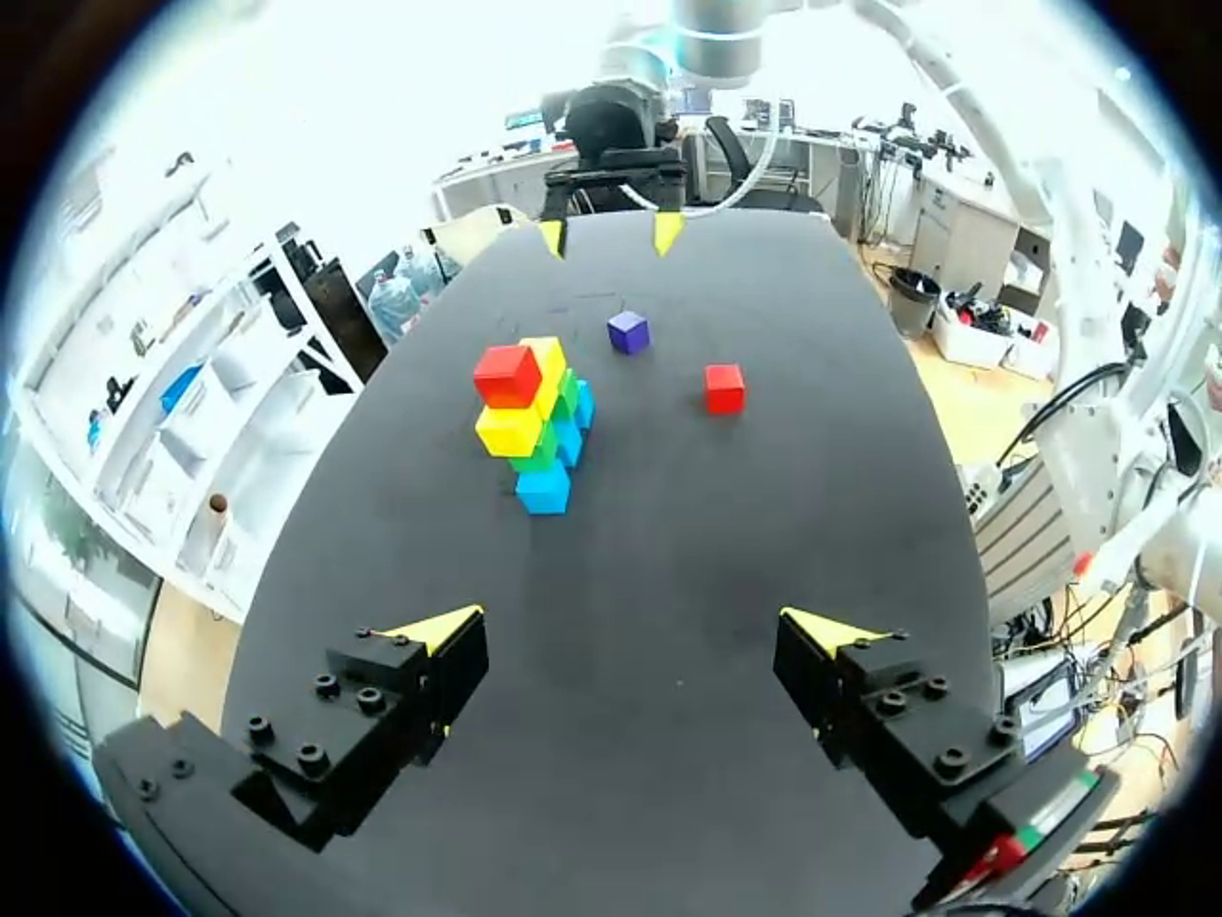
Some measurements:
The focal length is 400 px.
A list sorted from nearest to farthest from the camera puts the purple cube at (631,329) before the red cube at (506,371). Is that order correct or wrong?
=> Wrong
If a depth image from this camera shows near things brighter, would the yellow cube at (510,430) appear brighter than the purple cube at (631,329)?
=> Yes
